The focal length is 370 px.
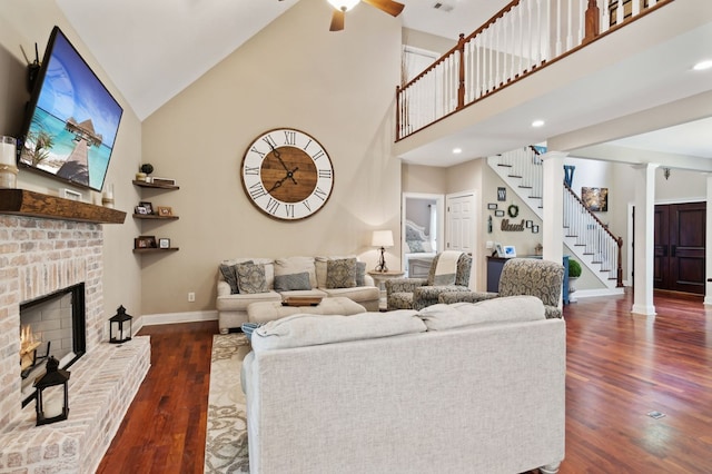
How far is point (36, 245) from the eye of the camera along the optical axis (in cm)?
204

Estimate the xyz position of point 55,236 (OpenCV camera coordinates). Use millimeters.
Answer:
(-1834, -3, 2268)

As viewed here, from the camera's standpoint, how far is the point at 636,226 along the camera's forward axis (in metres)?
5.95

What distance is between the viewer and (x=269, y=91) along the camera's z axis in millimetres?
5496

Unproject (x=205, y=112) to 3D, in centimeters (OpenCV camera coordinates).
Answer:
(-209, -172, 516)

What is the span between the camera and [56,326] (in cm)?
252

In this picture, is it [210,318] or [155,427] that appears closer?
[155,427]

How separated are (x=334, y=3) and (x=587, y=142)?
145 inches

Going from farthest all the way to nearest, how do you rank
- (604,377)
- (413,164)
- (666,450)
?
1. (413,164)
2. (604,377)
3. (666,450)

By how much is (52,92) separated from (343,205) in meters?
4.21

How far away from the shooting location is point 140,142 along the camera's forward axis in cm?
483

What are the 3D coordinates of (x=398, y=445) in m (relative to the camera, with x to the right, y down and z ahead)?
(0.18, 0.86, 1.54)

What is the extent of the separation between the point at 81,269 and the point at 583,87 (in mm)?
4382

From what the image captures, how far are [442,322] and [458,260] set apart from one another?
311 centimetres

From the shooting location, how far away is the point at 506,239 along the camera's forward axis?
22.0 feet

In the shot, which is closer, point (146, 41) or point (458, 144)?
point (146, 41)

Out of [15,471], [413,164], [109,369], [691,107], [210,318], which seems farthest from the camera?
[413,164]

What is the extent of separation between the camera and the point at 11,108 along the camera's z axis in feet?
6.12

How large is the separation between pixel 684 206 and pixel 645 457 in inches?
317

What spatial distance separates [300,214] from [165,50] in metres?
2.68

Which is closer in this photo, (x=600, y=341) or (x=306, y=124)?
(x=600, y=341)

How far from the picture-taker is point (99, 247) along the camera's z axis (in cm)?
308

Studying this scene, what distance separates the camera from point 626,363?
3498 mm
